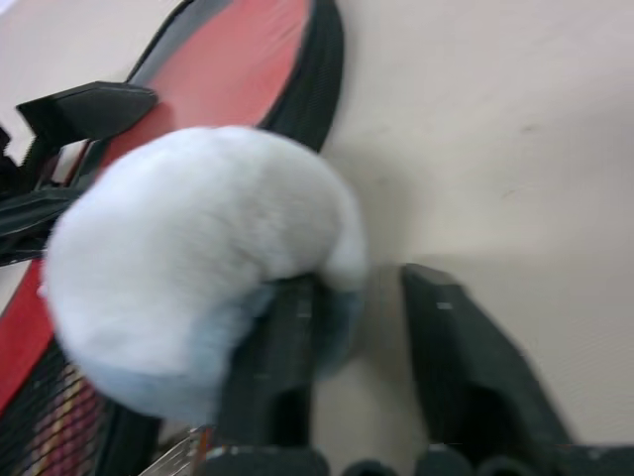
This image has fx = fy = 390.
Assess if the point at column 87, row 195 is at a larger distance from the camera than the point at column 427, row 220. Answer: no
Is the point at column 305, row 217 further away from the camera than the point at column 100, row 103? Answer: no
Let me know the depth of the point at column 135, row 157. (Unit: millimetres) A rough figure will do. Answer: 79 millimeters
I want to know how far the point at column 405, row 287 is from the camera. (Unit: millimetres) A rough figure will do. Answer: 89 millimeters
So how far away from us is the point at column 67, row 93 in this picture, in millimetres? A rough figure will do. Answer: 194 millimeters
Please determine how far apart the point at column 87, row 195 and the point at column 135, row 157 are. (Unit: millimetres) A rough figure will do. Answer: 12 millimeters
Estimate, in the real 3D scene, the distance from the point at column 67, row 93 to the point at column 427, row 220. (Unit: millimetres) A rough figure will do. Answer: 189 millimeters
